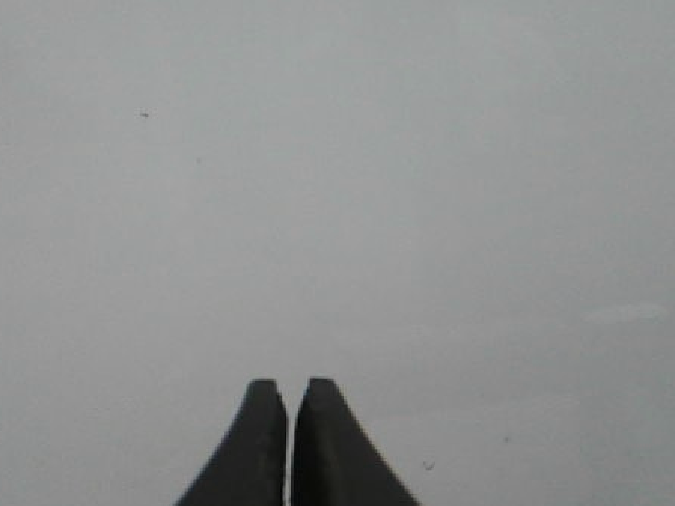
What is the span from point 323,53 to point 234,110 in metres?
0.040

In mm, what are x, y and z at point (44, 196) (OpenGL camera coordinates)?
(-108, 21, -267)

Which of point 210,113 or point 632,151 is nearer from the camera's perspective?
point 210,113

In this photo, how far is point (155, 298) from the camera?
0.270 m

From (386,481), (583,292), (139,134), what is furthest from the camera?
(583,292)

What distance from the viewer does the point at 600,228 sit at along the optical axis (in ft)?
0.968

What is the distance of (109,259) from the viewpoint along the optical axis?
0.269m

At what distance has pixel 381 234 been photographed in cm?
27.9

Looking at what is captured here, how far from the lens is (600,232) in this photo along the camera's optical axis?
0.968 ft

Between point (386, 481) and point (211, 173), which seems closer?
point (386, 481)

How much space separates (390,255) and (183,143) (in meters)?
0.088

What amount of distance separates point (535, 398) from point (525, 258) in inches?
2.06

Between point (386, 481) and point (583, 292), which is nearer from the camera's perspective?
point (386, 481)

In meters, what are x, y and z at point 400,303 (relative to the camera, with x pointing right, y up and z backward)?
(0.023, -0.019, -0.280)

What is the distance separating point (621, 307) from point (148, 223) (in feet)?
0.598

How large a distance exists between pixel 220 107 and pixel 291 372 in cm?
10.3

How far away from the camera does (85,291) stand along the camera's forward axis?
0.883ft

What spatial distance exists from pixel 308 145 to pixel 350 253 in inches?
1.73

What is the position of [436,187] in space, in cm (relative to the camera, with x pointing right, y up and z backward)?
(3.7, 2.5, -28.3)

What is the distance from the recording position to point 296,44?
0.277 metres

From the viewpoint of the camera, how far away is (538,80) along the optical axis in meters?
0.292

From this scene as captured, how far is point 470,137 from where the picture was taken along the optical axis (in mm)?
287

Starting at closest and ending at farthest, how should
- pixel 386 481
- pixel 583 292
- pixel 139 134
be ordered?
pixel 386 481
pixel 139 134
pixel 583 292
